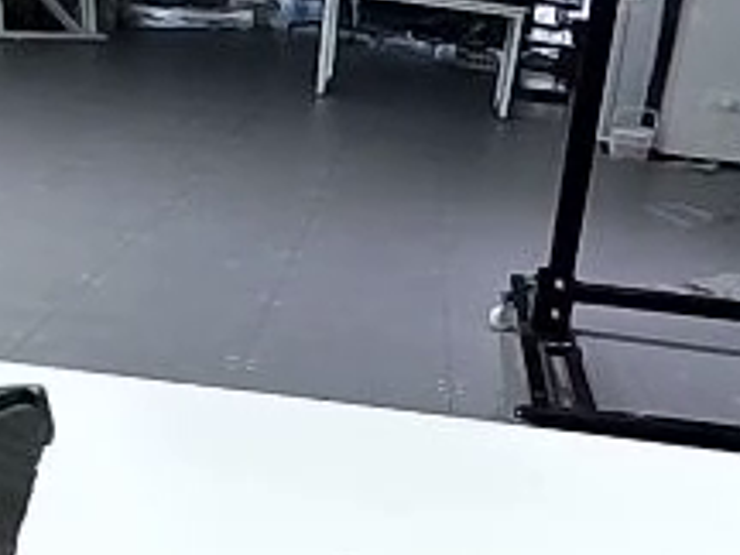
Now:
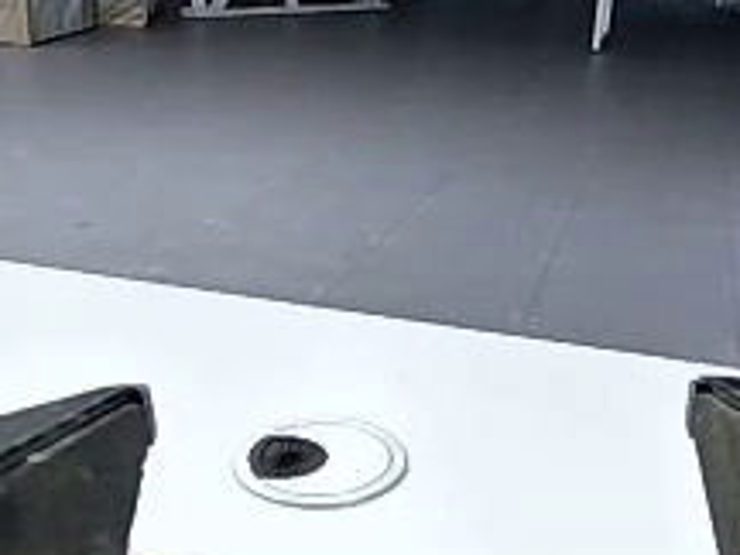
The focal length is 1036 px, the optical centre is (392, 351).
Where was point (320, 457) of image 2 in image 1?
out of view
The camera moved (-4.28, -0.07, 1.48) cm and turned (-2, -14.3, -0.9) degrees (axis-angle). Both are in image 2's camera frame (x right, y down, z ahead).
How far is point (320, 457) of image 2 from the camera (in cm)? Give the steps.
Same point in image 1: out of view, so can't triangulate
Estimated depth: about 36.5 cm
